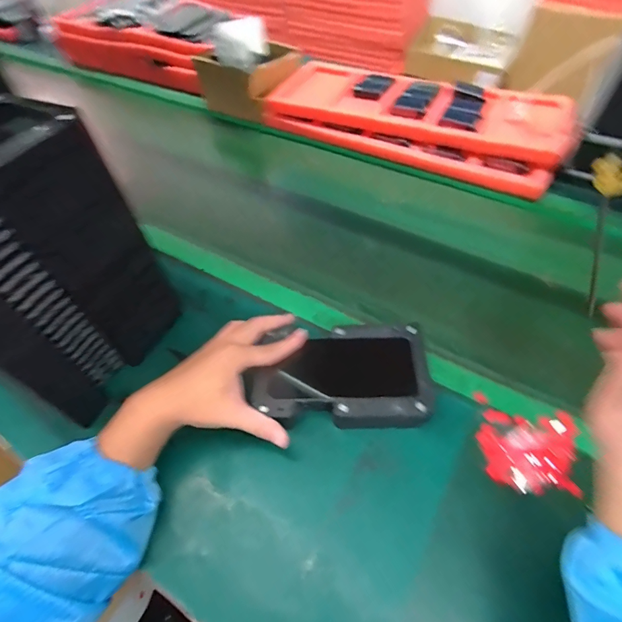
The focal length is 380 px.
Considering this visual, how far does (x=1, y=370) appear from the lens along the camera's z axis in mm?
334

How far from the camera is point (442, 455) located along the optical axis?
0.39 m

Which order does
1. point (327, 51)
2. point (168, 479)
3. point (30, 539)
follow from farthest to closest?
1. point (327, 51)
2. point (168, 479)
3. point (30, 539)

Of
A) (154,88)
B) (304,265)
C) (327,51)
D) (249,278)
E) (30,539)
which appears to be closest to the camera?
(30,539)

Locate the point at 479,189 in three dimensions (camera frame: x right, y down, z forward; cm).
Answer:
(29.3, -21.1, 66.2)

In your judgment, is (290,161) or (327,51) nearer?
(290,161)

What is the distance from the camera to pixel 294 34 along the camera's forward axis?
1917 mm

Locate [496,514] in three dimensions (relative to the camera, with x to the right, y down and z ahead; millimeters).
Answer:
(173, 190, 354)

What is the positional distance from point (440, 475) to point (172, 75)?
105.8cm

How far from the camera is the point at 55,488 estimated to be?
0.30m

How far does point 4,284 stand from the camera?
0.31 meters

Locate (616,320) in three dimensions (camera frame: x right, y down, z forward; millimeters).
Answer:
(269, 8, 334)

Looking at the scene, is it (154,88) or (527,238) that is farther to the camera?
(154,88)

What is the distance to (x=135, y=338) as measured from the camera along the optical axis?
456 mm

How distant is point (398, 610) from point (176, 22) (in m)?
1.34

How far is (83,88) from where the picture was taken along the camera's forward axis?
1.09 metres

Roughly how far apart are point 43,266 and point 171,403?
0.546 ft

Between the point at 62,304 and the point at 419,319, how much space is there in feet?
1.49

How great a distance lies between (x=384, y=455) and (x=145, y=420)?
0.793 feet

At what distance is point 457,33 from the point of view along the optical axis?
174.2cm

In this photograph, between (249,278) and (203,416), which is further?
(249,278)

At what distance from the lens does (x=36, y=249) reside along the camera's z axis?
325 mm

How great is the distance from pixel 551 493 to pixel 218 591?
319 mm
